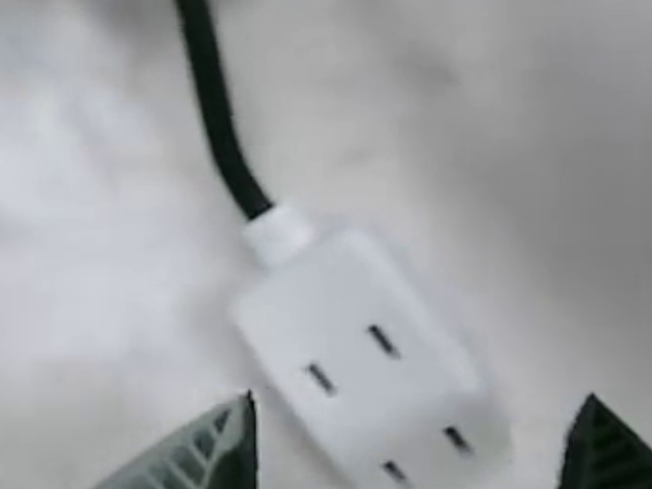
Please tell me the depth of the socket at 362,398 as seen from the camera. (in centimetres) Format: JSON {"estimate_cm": 14.7}
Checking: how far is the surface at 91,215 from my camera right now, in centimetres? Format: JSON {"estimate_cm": 14.6}
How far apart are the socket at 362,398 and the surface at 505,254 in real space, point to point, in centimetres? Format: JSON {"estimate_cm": 3.4}
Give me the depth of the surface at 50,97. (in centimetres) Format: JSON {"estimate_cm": 14.1}
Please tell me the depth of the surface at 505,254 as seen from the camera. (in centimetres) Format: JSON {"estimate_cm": 14.5}
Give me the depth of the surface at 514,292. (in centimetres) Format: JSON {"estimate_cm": 14.7}
